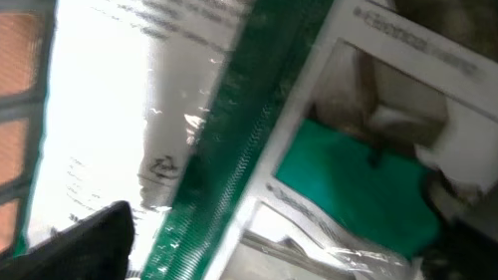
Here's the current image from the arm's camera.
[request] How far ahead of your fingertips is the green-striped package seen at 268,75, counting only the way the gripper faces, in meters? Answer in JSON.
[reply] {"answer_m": 0.014}
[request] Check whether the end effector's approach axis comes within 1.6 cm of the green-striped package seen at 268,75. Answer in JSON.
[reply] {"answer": false}
